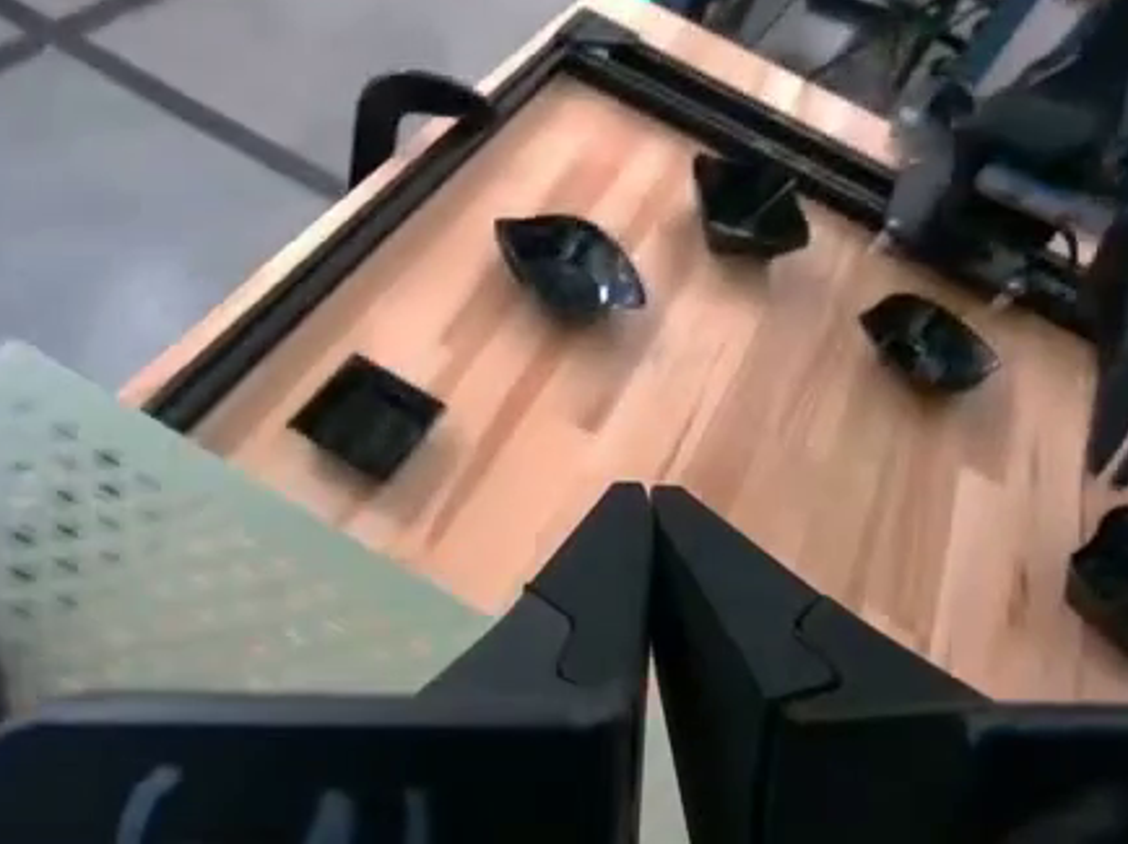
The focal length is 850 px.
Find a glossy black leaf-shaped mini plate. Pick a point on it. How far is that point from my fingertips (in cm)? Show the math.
Where the fingertips would meet: at (660, 530), depth ≈ 11.0 cm
Glossy black leaf-shaped mini plate: at (567, 260), depth ≈ 56.3 cm
Forward = object depth - fingertip depth = 56.3 - 11.0 = 45.3 cm
Right of the fingertips ≈ -2.0 cm
Down from the fingertips ≈ -10.1 cm
Distance = sqrt(forward^2 + right^2 + down^2) = sqrt(45.3^2 + (-2.0)^2 + (-10.1)^2) = 46.5 cm
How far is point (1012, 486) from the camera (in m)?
0.57
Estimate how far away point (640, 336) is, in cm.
56.2
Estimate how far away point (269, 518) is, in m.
0.26
